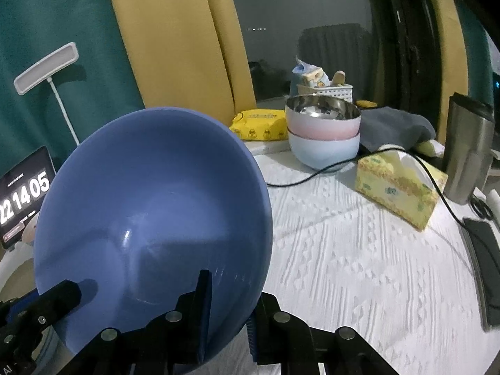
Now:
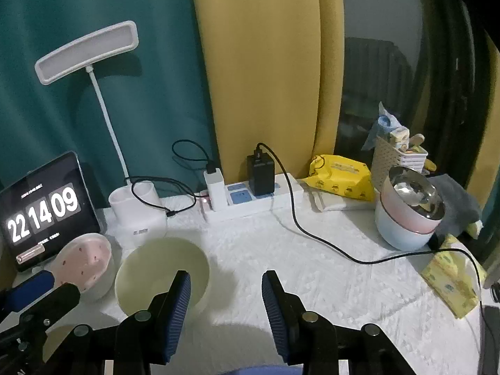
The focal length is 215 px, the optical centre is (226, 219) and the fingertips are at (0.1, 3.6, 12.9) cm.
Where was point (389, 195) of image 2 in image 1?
[291, 118]
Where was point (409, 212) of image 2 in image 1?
[311, 121]
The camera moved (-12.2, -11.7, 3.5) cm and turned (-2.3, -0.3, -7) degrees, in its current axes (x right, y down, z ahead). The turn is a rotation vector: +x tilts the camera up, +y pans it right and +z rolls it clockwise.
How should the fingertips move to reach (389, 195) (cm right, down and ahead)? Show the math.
In image 1: (291, 118)
Lens distortion: too large to triangulate
Estimated depth ≈ 24.0 cm
Right of the camera ≈ 23.3 cm
Down from the camera ≈ -3.4 cm
Offset = (right, down, depth) - fingertips = (23.3, -3.4, 24.0) - (0.1, 3.6, 12.9) = (23.2, -7.0, 11.1) cm
Would closing now pinch that exact spot? no
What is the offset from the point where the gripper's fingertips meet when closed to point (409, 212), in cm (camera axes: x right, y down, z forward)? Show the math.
In image 1: (311, 121)
Lens distortion: too large to triangulate
Estimated depth ≈ 20.8 cm
Right of the camera ≈ 24.3 cm
Down from the camera ≈ -0.9 cm
Offset = (right, down, depth) - fingertips = (24.3, -0.9, 20.8) - (0.1, 3.6, 12.9) = (24.2, -4.5, 7.9) cm
Would closing now pinch that exact spot? no
